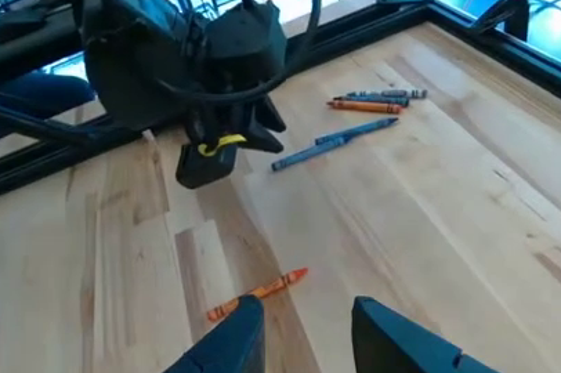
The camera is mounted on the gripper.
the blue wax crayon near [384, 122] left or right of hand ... right
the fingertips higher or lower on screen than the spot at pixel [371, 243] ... lower
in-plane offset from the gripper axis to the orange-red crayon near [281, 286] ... left by 4 millimeters, down by 113 millimeters
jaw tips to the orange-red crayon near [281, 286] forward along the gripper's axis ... 240 millimeters
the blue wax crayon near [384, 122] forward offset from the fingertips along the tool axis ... 399 millimeters
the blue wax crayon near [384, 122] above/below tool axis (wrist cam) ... up by 3 millimeters
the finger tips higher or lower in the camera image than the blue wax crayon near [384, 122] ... lower
